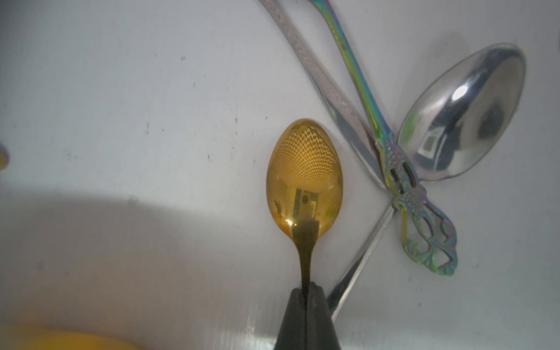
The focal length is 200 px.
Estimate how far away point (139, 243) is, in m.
0.100
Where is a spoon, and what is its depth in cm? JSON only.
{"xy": [304, 175], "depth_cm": 8.9}
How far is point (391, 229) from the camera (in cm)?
9.7
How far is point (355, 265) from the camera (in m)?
0.098
